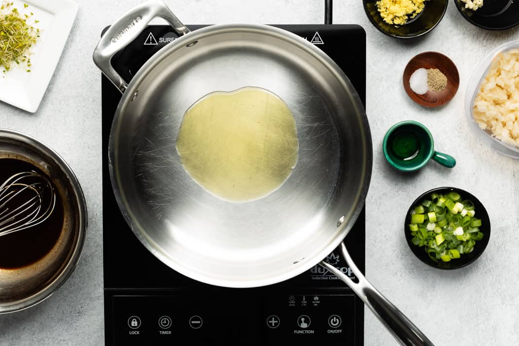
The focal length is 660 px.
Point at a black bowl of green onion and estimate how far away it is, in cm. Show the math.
Location: (447, 228)
Edges: (405, 220), (489, 234)
Size in the image = √((489 - 405)² + (234 - 220)²) = 85 px
Real size ≈ 9.9 cm
Distance from the camera = focal length · real size / size in the image = 660 · 9.9 / 85 = 76.9 cm
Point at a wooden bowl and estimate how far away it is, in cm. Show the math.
Location: (432, 64)
Edges: (421, 53), (444, 103)
Size in the image = √((444 - 421)² + (103 - 53)²) = 55 px
Real size ≈ 6.6 cm
Distance from the camera = focal length · real size / size in the image = 660 · 6.6 / 55 = 79.2 cm
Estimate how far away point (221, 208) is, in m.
0.737
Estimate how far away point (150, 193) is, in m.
0.733
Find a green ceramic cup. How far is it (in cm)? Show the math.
Location: (412, 147)
Edges: (384, 138), (455, 162)
Size in the image = √((455 - 384)² + (162 - 138)²) = 75 px
Real size ≈ 8.9 cm
Distance from the camera = focal length · real size / size in the image = 660 · 8.9 / 75 = 78.3 cm
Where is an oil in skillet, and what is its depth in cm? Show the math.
Location: (238, 143)
Edges: (176, 147), (297, 141)
Size in the image = √((297 - 176)² + (147 - 141)²) = 121 px
Real size ≈ 13.4 cm
Distance from the camera = focal length · real size / size in the image = 660 · 13.4 / 121 = 73.1 cm
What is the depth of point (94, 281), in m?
0.780
